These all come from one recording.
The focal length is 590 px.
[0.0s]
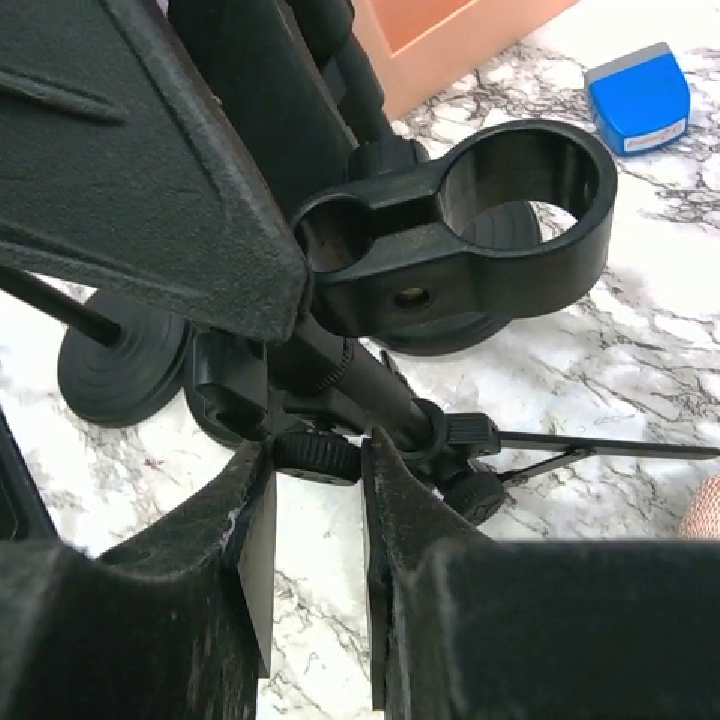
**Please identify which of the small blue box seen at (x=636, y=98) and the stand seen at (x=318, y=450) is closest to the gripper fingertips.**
It would be the stand.

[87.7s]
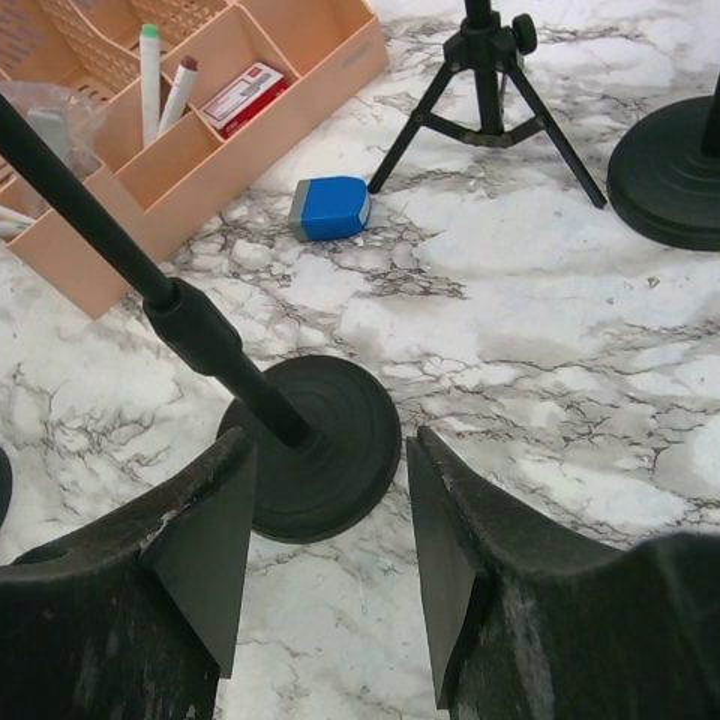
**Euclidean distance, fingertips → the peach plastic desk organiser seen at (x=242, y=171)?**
0.363 m.

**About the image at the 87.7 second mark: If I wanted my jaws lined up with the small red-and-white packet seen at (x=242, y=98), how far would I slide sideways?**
For the small red-and-white packet seen at (x=242, y=98): 0.079 m left.

